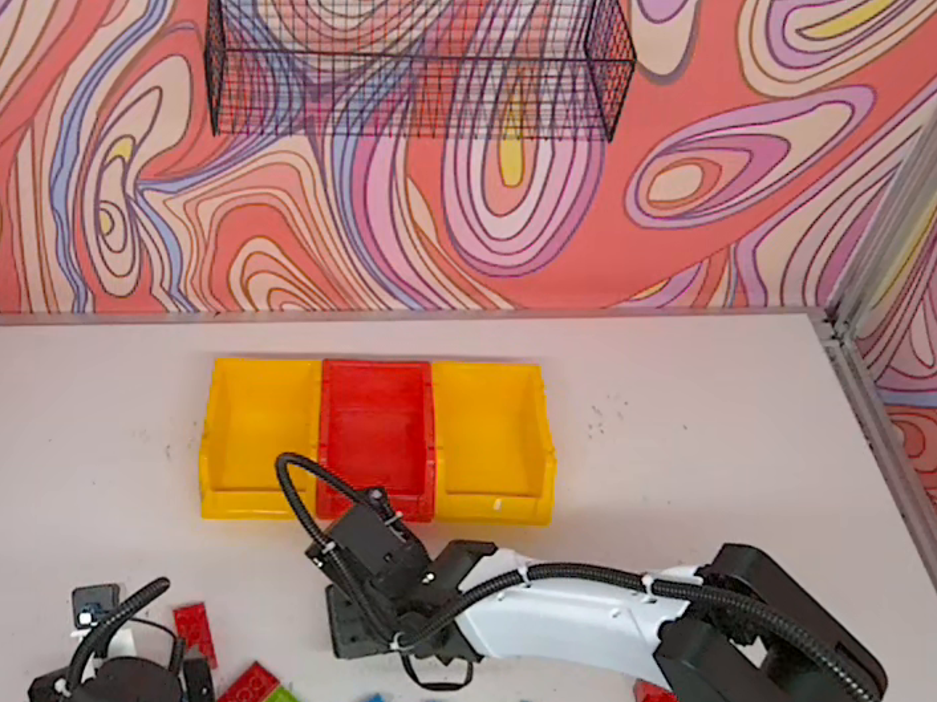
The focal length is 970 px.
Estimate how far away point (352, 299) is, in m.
1.273
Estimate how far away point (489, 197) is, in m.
1.169
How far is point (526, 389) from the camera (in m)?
1.093
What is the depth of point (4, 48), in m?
1.012
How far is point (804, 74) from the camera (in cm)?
105.0
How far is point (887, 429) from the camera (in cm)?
119.9
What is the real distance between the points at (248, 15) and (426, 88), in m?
0.204
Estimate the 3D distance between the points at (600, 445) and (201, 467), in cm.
46.1
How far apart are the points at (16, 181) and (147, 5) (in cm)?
27.7
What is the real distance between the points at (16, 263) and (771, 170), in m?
0.920
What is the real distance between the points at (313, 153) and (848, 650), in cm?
78.6
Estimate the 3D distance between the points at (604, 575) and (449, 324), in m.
0.713
